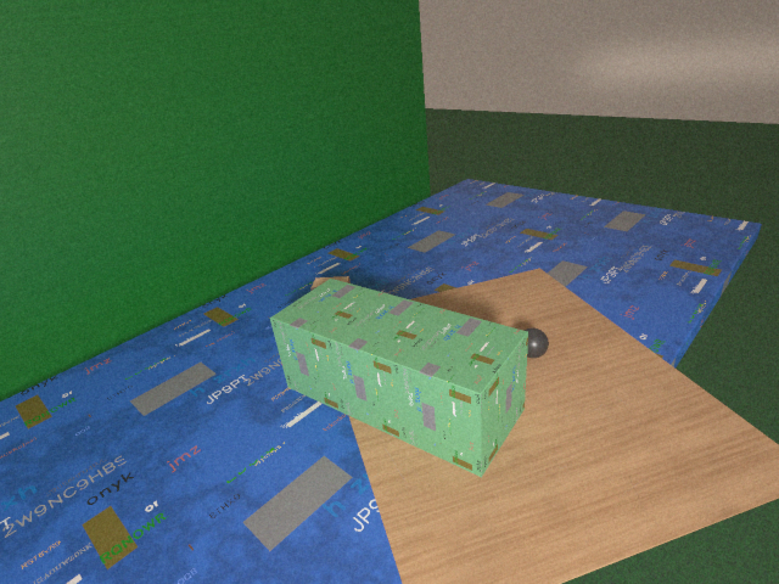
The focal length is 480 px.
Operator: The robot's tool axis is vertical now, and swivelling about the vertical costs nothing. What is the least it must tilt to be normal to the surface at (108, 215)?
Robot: 90°.
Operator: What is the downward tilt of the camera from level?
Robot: 29°.
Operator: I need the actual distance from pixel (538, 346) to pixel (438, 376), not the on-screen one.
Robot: 0.183 metres.
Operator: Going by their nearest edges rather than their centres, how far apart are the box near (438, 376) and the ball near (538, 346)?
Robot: 0.069 metres.
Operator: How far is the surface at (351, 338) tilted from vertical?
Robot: 89°.
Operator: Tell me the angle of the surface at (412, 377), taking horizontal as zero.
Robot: 90°.
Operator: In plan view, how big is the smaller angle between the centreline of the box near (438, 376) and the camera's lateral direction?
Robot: 36°.
